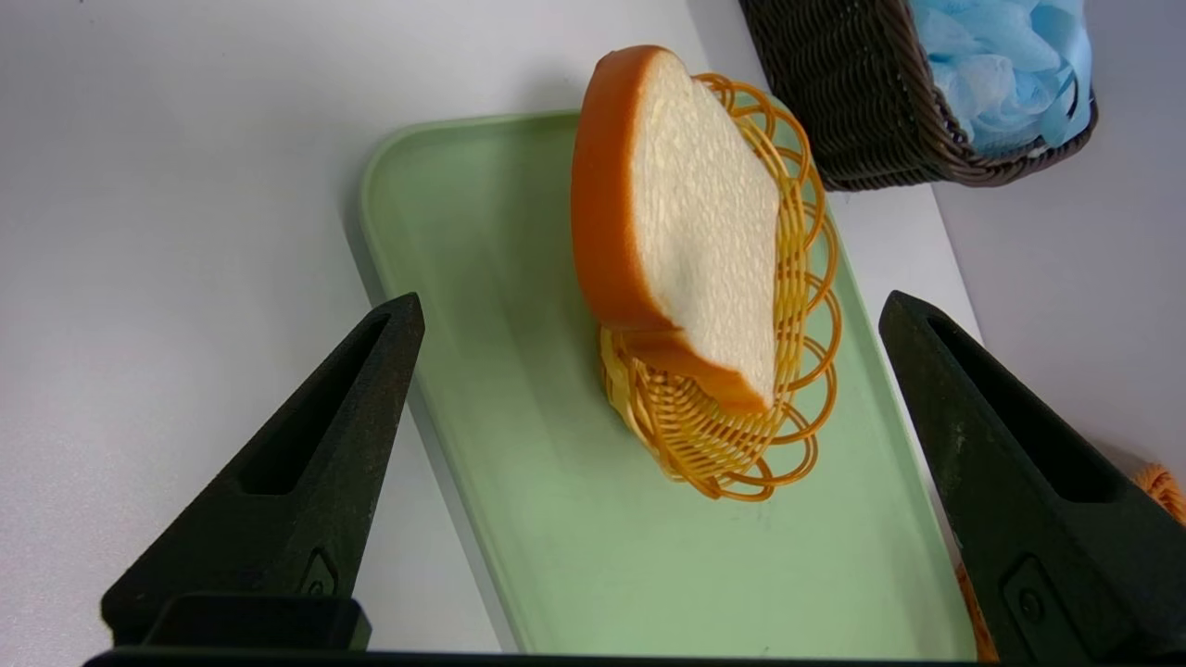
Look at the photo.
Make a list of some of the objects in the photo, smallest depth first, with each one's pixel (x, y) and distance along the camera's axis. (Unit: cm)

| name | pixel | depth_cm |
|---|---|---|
| bread slice | [674, 213] | 18.9 |
| green tray | [585, 544] | 24.6 |
| orange woven object | [692, 441] | 25.9 |
| dark brown wicker basket | [856, 74] | 30.6 |

